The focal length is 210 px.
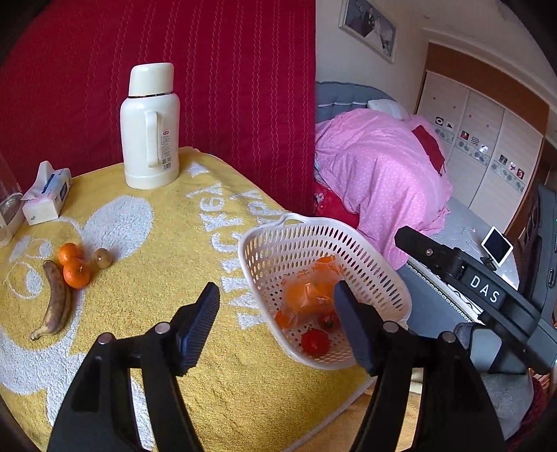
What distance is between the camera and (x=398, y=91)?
2056 mm

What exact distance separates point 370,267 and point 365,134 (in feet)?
3.898

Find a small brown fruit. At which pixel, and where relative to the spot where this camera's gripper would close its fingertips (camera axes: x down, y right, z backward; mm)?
[103, 258], offset (2, -221, -76)

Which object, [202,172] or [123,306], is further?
[202,172]

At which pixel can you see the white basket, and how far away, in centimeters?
(306, 229), 26.4 centimeters

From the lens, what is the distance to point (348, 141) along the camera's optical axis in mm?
1197

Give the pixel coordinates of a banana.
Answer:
(57, 303)

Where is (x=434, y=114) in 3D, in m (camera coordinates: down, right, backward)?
(-1.927, 2.635, -2.445)

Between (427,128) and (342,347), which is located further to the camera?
(427,128)

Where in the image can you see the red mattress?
(174, 70)

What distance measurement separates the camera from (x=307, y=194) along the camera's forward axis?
1.232 meters

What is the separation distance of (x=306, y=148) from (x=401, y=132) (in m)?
0.680

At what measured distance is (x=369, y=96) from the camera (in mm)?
1543

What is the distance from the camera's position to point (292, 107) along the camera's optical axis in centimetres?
95.4

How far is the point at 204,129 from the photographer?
0.761 metres

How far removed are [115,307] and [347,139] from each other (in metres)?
1.379

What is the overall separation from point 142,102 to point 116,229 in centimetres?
21.7

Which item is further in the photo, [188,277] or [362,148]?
[362,148]

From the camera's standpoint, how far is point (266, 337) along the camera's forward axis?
205 mm

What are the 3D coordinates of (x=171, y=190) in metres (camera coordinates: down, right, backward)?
(-0.073, -0.197, -0.363)

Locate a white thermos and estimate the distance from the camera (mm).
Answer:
[150, 127], 269 mm

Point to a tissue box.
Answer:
(47, 198)

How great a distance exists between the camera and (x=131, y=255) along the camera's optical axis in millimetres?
242
